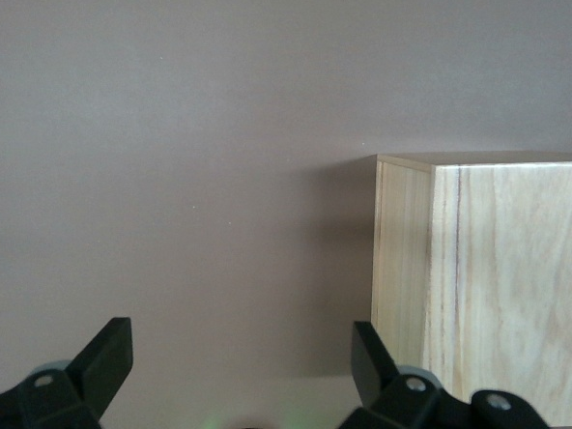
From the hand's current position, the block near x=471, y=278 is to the right.
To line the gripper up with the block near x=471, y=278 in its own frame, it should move 0.255 m to the right and 0.054 m down.
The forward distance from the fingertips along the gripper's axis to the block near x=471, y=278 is 0.275 m.
